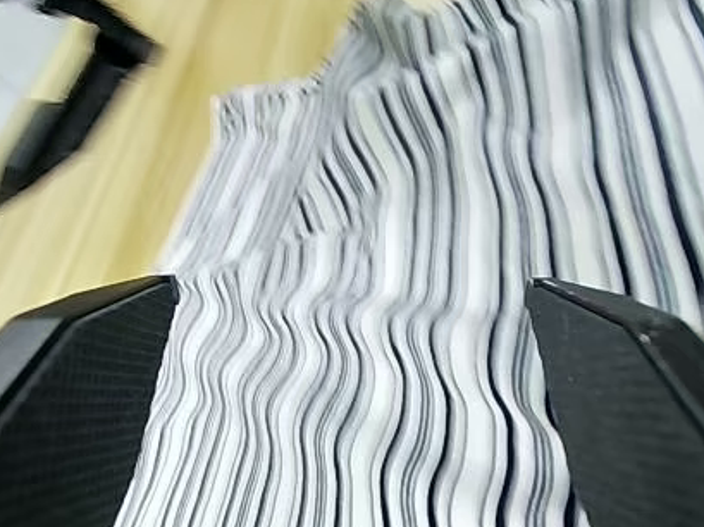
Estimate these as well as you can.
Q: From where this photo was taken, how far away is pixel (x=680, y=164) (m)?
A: approximately 0.15 m
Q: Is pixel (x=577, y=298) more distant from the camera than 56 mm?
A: yes
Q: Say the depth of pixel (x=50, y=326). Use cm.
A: approximately 7 cm
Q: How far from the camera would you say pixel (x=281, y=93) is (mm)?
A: approximately 342 mm
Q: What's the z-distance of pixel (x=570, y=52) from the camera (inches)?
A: approximately 8 in
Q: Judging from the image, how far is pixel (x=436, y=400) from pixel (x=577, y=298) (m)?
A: approximately 0.09 m
